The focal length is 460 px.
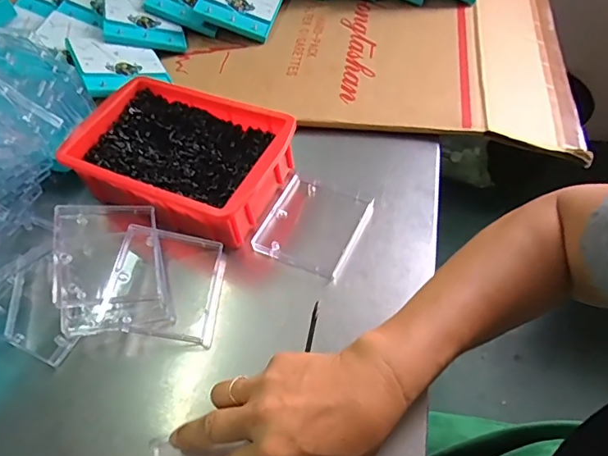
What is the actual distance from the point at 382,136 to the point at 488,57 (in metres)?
0.200

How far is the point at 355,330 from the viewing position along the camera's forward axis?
381mm

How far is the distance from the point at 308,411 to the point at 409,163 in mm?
300

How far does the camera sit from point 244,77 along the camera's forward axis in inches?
22.60

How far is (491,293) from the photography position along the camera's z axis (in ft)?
1.043

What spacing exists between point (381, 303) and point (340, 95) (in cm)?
26.3

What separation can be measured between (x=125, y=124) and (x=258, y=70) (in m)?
0.182

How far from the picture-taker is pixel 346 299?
0.397 meters

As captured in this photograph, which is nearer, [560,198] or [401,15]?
[560,198]

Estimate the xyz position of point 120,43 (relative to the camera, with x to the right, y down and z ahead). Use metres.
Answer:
(-0.222, -0.221, 0.575)

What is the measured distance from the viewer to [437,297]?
319mm

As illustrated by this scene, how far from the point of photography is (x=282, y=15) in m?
0.653

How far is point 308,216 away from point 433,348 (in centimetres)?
19.9

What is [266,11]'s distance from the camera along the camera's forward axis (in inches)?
24.86

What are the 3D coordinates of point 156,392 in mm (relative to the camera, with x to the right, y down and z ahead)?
(-119, 132, 362)

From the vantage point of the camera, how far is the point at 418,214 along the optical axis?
44.9 centimetres

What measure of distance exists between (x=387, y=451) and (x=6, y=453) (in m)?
0.284

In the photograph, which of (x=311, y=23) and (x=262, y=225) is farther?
(x=311, y=23)

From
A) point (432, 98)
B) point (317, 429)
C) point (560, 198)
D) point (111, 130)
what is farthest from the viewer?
point (432, 98)

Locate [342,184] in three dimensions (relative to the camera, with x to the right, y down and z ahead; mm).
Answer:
(38, -43, 469)

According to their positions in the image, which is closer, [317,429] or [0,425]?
[317,429]

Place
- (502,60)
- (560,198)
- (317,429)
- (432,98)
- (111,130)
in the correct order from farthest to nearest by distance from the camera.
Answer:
(502,60) > (432,98) > (111,130) > (560,198) > (317,429)

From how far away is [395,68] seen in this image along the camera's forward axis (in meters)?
0.570
